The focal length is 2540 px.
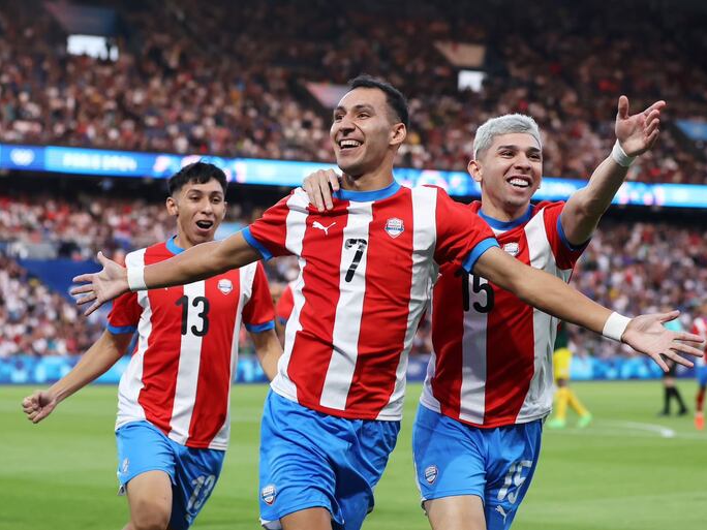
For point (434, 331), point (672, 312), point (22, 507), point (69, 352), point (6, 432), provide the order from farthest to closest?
point (69, 352), point (6, 432), point (22, 507), point (434, 331), point (672, 312)

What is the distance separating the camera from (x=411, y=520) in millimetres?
22439

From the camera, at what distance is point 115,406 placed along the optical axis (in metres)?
51.7

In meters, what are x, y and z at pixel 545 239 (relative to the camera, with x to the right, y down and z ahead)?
(0.92, -0.12, 12.21)

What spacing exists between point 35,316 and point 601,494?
43.6 m

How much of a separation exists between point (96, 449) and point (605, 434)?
9727 millimetres

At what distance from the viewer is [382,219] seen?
11227 mm

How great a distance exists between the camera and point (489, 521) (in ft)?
39.8

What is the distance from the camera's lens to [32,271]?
72.0 metres

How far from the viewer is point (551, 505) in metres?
24.6

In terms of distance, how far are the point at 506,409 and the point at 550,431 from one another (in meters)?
29.7

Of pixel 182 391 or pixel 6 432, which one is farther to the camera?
pixel 6 432

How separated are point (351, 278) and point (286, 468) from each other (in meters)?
0.93

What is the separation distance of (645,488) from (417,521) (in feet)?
18.2

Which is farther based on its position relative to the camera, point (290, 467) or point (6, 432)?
point (6, 432)

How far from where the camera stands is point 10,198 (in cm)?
7666

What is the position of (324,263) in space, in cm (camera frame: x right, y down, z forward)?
(-13, 0, 1127)

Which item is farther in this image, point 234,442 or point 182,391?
point 234,442

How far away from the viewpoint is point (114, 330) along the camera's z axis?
1528 centimetres

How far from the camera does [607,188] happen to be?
1127 centimetres

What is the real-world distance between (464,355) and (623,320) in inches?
75.5

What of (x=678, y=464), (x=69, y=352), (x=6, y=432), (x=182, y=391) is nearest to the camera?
(x=182, y=391)

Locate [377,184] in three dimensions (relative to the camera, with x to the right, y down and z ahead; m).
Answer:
(0.11, -0.36, 11.42)
